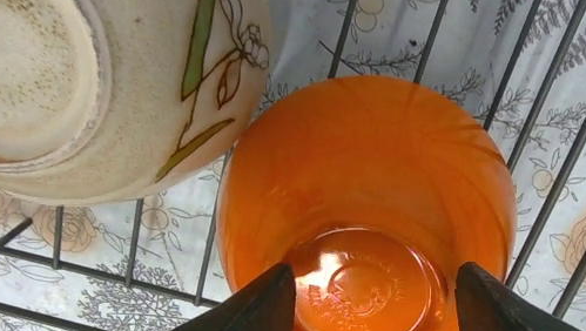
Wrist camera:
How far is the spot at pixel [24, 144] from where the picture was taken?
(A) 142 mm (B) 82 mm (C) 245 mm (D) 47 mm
(A)
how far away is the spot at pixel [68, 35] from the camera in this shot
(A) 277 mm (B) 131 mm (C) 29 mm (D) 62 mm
(B)
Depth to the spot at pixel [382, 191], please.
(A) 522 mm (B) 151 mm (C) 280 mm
(B)
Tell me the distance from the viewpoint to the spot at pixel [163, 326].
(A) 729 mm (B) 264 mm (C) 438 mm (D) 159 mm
(B)
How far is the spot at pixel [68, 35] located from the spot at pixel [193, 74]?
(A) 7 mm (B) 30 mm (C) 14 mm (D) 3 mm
(B)
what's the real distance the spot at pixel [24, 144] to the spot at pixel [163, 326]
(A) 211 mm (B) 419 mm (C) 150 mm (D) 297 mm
(C)
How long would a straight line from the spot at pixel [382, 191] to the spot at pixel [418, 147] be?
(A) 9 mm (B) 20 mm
(B)
